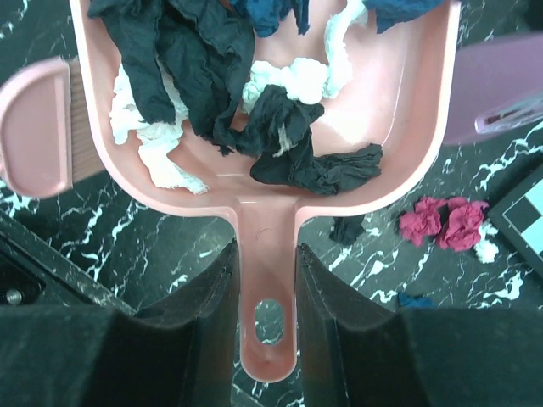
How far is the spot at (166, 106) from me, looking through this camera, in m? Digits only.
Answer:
0.126
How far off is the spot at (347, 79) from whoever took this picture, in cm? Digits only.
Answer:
14.0
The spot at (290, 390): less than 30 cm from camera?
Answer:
nope
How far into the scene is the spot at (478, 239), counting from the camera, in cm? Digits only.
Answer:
41.2
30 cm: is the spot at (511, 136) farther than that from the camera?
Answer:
yep
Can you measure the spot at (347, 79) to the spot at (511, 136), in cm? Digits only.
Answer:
40.2
